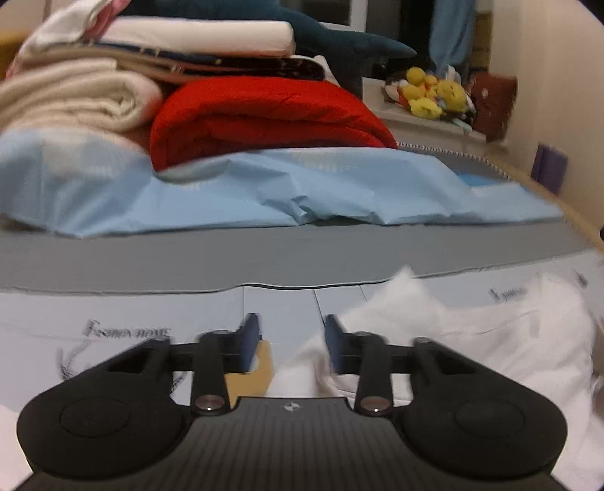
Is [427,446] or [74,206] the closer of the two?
[427,446]

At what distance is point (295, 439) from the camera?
0.162 ft

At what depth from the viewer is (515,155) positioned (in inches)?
45.37

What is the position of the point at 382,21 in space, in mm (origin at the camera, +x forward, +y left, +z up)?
(1369, -609, 1588)

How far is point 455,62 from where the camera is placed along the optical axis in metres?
1.314

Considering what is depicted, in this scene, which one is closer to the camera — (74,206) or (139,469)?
(139,469)

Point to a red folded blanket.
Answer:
(264, 113)

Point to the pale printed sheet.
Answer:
(150, 313)

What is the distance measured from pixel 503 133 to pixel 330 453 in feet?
6.004

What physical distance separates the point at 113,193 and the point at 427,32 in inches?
80.27

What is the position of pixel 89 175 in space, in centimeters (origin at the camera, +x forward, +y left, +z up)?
(52.5, 49.5, 18.6)

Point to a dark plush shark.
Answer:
(339, 41)

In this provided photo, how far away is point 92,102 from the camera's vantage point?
1.623 feet

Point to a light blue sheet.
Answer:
(302, 188)

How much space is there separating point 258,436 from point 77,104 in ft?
2.648

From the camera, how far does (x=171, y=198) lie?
25.23 inches

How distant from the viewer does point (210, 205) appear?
2.206 feet

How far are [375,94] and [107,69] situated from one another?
172.5 centimetres

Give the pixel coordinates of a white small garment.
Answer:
(471,340)

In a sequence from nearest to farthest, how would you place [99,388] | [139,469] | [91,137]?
[139,469] < [99,388] < [91,137]

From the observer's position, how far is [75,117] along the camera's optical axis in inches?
18.94

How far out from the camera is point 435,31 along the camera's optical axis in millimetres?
1259

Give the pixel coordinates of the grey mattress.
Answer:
[264,257]
